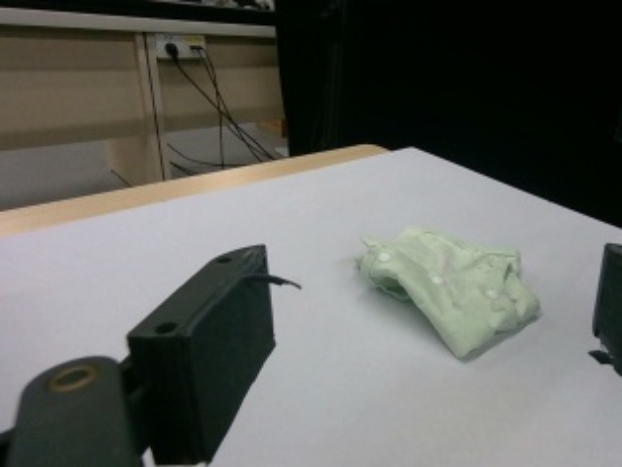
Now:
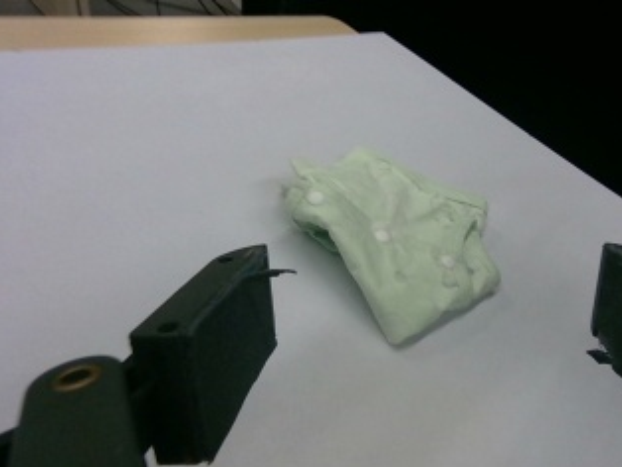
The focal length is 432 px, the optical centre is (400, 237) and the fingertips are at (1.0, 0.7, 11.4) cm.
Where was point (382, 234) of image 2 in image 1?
[438, 279]
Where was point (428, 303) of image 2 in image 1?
[482, 324]
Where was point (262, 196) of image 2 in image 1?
[343, 270]
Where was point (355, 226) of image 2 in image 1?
[416, 274]
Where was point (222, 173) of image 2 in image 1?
[310, 257]
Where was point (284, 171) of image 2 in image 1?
[357, 249]
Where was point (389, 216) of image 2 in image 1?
[440, 267]
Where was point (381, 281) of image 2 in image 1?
[442, 310]
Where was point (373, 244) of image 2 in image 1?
[432, 285]
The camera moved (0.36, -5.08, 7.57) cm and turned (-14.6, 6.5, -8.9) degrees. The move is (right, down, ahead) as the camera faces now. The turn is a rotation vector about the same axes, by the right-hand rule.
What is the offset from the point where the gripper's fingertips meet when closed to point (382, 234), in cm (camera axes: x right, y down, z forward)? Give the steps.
In image 1: (438, 279)
Lens distortion: small
With the camera's turn undone = (438, 279) rotated by (14.6, -6.5, 8.9) degrees = (391, 170)
Parallax in y = 170 - 234 = -64 px
Pixels from centre = 170 - 237 = -67 px
Depth = (focal length · move down - pixels from centre · move ahead) / parallax = (432 · (-5.08) - (-67) · 7.57) / (-64) = (-2194.56 - (-507.19)) / (-64) = -1687.37 / (-64) = 26.4 cm
Right of the camera = (x - centre x) · depth / focal length = (382 - 400) · 26.4 / 432 = -1.1 cm
Down from the camera = (y - centre y) · depth / focal length = (234 - 237) · 26.4 / 432 = -0.2 cm
From the fingertips = (right, down, depth) - fingertips = (-1.1, -0.2, 26.4) - (1.0, 0.7, 11.4) = (-2.1, -0.9, 15.0) cm
Would the fingertips close on that exact spot? no
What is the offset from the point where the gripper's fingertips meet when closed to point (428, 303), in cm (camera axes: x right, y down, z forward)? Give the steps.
In image 1: (482, 324)
Lens distortion: small
With the camera's turn undone = (482, 324) rotated by (14.6, -6.5, 8.9) degrees = (425, 220)
Parallax in y = 220 - 303 = -83 px
Pixels from centre = 220 - 237 = -17 px
Depth = (focal length · move down - pixels from centre · move ahead) / parallax = (432 · (-5.08) - (-17) · 7.57) / (-83) = (-2194.56 - (-128.69)) / (-83) = -2065.87 / (-83) = 24.9 cm
Right of the camera = (x - centre x) · depth / focal length = (428 - 400) · 24.9 / 432 = 1.6 cm
Down from the camera = (y - centre y) · depth / focal length = (303 - 237) · 24.9 / 432 = 3.8 cm
From the fingertips = (right, down, depth) - fingertips = (1.6, 3.8, 24.9) - (1.0, 0.7, 11.4) = (0.6, 3.1, 13.5) cm
Would the fingertips close on that exact spot? no
